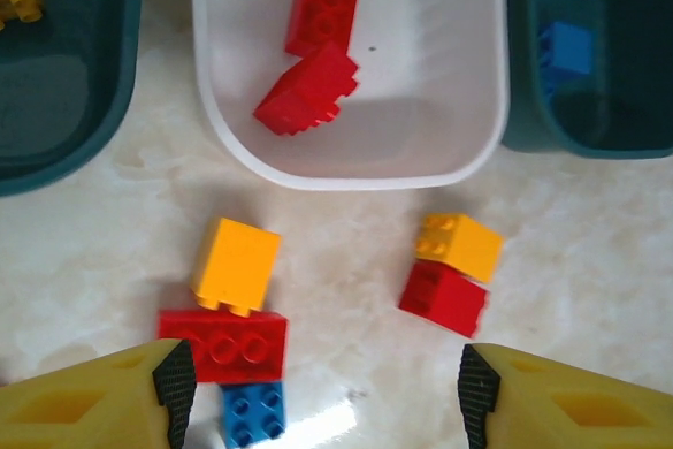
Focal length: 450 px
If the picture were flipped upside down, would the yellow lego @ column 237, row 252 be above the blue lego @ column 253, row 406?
no

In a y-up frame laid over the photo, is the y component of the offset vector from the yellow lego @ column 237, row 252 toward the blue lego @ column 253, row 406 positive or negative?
negative

